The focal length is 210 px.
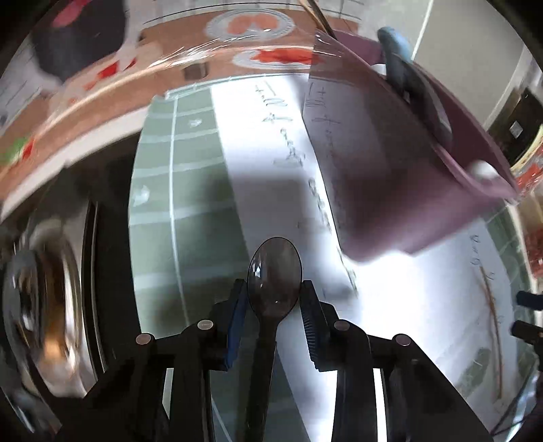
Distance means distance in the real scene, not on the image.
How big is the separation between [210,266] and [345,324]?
8.9cm

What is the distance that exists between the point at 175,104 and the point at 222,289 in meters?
0.232

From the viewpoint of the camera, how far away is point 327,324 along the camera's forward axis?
80 millimetres

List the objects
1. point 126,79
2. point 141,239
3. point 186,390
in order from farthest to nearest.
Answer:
1. point 126,79
2. point 141,239
3. point 186,390

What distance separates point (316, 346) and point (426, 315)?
117 millimetres

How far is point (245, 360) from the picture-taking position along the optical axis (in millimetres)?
107

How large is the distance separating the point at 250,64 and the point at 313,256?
0.867 feet

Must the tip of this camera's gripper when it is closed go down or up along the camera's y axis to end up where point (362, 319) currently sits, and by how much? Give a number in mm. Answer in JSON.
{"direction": "down", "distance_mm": 25}

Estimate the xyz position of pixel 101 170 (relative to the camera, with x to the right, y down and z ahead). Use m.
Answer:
(-0.180, -0.063, 0.160)

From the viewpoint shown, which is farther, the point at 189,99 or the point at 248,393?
the point at 189,99

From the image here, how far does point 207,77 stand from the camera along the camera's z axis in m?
0.218

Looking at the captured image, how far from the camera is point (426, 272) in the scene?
138mm

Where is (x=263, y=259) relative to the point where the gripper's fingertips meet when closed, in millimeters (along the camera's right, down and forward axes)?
(-5, -16, 0)

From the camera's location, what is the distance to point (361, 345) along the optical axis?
6.4cm

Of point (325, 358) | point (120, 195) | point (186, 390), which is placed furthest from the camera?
point (120, 195)

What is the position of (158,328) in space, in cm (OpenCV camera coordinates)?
(-7.0, 6.0, 10.4)

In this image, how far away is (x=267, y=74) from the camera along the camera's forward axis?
24.0 centimetres

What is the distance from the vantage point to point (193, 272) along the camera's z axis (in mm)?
126

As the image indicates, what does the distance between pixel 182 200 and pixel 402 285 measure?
7.11 inches

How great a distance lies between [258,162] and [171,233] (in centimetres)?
9.2

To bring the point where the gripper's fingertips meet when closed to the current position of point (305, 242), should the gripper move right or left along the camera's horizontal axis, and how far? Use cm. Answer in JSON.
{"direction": "right", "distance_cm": 2.3}

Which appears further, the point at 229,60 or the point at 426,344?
the point at 229,60

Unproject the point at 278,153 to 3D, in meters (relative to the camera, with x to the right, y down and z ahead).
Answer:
(0.006, -0.068, 0.178)

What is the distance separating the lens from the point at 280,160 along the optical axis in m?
0.174

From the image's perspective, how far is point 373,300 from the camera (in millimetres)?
128

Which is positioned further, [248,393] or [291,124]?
[291,124]

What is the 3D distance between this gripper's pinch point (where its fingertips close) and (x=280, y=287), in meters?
0.009
